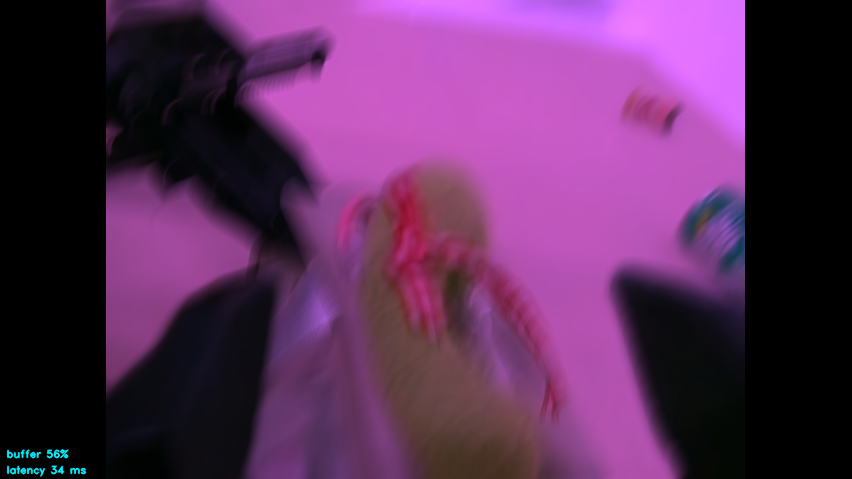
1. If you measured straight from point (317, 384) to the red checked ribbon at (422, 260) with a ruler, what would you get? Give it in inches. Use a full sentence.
The distance separating point (317, 384) and the red checked ribbon at (422, 260) is roughly 3.0in.
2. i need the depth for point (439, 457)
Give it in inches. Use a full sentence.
The z-distance from the camera to point (439, 457) is 3.5in.
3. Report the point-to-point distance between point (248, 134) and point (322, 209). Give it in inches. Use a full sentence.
Between point (248, 134) and point (322, 209), the distance is 2.3in.
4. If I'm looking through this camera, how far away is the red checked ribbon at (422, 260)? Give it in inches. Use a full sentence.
The red checked ribbon at (422, 260) lies at roughly 4.5in from the camera.
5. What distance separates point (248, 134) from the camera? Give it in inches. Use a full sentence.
The distance between the lens and point (248, 134) is 6.8in.
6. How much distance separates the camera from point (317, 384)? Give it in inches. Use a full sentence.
Along the camera's viewing axis, point (317, 384) is 6.5in out.
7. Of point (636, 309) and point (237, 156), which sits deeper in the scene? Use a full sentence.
Of point (636, 309) and point (237, 156), the more remote from the camera is point (237, 156).
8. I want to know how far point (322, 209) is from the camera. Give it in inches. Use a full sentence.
The distance from the camera to point (322, 209) is 5.3in.
